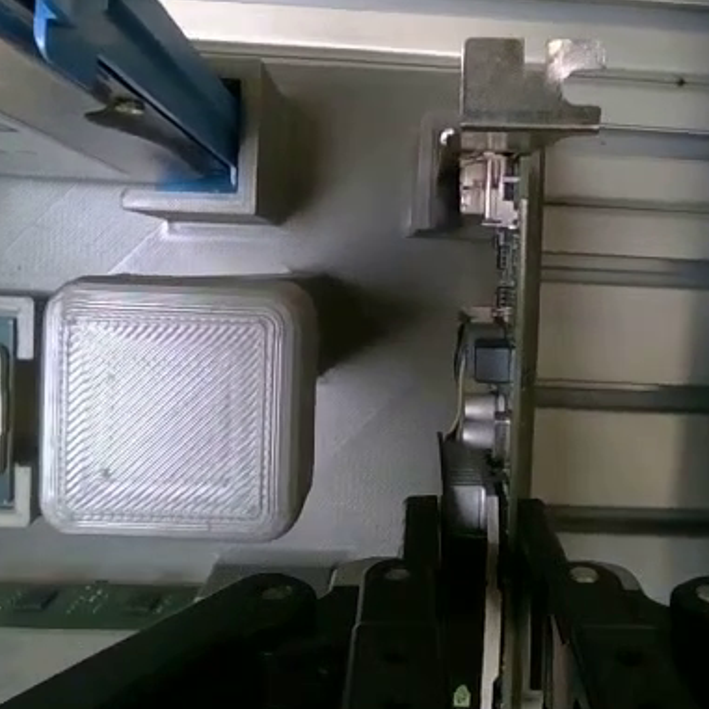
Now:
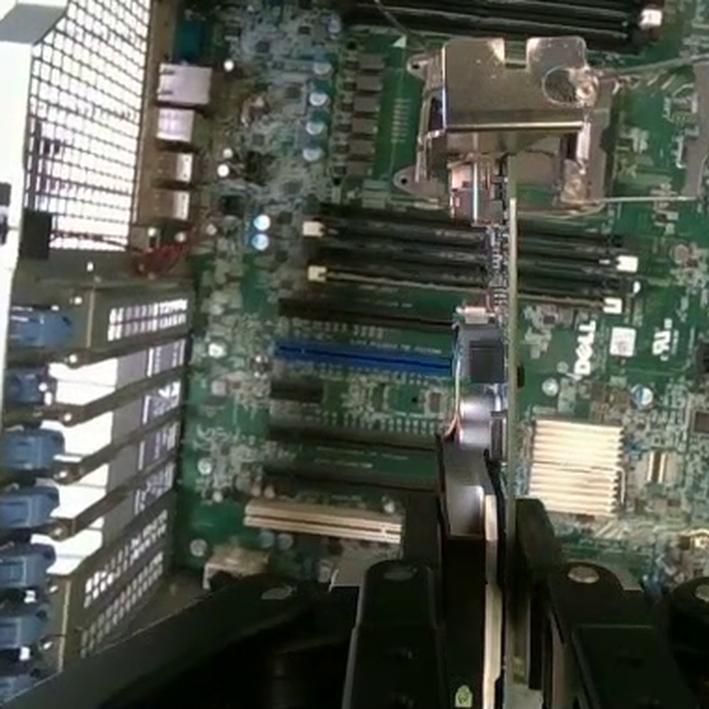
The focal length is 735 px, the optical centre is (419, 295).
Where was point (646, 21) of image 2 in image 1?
out of view
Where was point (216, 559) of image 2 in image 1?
out of view
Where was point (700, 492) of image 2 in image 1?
out of view
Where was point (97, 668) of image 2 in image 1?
on the gripper
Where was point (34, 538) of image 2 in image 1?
out of view
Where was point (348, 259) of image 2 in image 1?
out of view
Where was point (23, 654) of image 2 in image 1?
out of view
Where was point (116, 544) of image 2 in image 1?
out of view
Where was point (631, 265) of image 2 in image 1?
out of view
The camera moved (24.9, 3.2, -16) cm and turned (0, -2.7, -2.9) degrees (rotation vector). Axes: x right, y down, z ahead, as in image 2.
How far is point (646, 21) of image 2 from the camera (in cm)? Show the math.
In image 1: out of view, so can't triangulate
Depth by eye: about 33.1 cm
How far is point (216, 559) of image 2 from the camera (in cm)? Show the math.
In image 1: out of view, so can't triangulate
Depth by eye: about 34.7 cm
